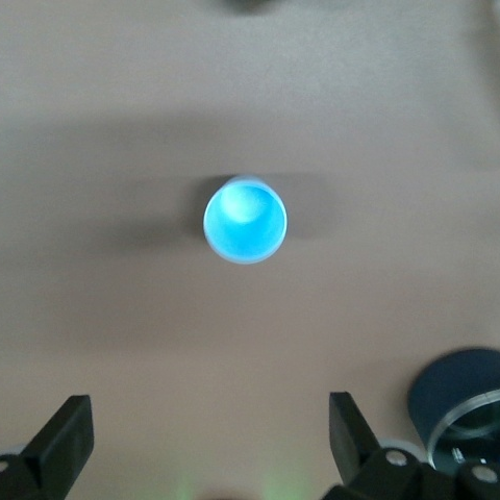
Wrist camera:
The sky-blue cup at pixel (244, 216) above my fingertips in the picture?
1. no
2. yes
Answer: 2. yes
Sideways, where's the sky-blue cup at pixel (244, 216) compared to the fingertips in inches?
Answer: 0.8 inches to the right.
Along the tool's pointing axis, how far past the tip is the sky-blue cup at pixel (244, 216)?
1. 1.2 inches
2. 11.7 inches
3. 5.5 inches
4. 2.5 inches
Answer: 2. 11.7 inches
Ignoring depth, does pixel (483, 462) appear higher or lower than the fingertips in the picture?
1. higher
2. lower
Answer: 2. lower
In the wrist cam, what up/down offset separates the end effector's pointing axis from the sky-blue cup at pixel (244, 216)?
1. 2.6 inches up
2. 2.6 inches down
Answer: 1. 2.6 inches up
